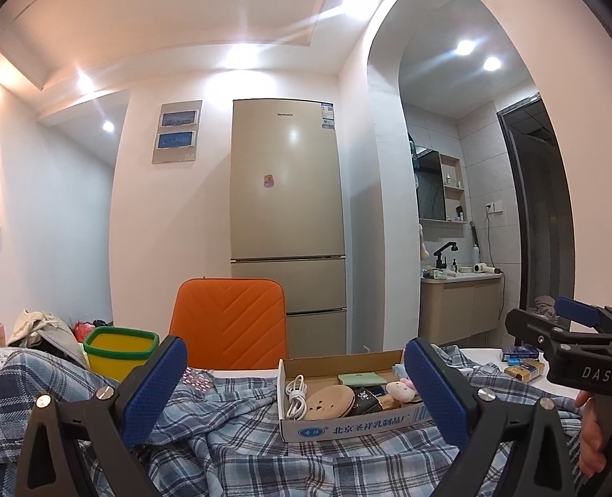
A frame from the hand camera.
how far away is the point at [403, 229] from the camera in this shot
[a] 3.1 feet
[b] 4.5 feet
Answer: b
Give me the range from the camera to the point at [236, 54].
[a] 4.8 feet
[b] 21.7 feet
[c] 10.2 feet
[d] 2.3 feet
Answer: a
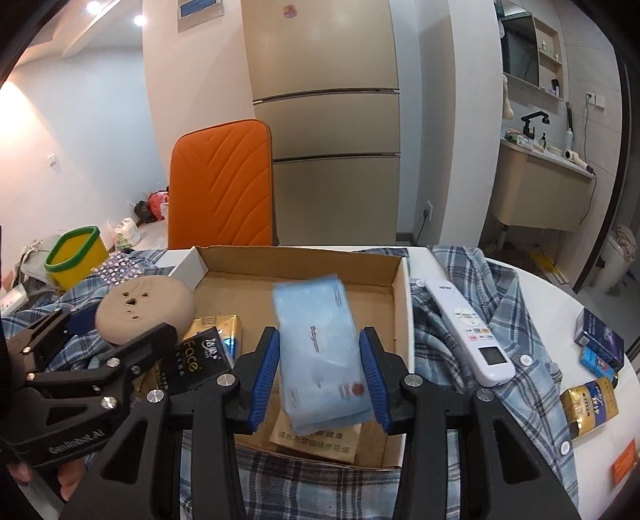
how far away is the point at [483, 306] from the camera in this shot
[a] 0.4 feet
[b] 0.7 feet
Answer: b
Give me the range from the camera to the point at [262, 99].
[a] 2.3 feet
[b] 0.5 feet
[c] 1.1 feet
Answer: a
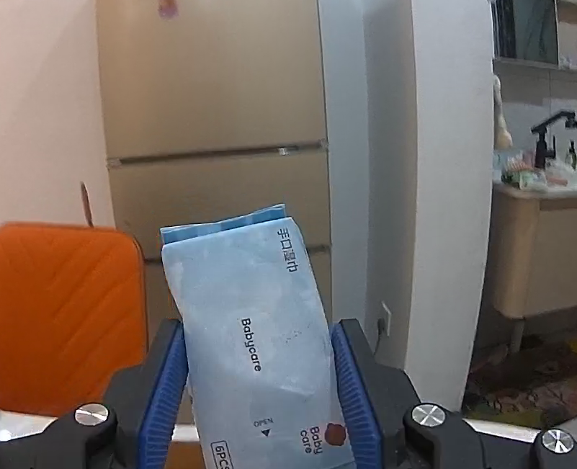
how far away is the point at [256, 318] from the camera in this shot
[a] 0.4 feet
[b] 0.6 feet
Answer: a
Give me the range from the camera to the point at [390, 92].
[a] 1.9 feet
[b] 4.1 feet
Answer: b
